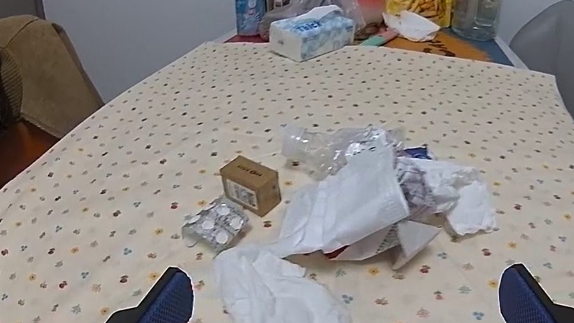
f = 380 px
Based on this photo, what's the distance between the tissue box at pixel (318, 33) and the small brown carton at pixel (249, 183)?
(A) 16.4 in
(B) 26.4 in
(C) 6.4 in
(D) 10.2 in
A
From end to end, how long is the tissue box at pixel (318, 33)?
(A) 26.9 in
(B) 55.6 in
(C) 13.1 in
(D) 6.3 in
D
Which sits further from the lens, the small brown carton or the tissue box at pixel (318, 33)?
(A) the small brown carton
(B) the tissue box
B
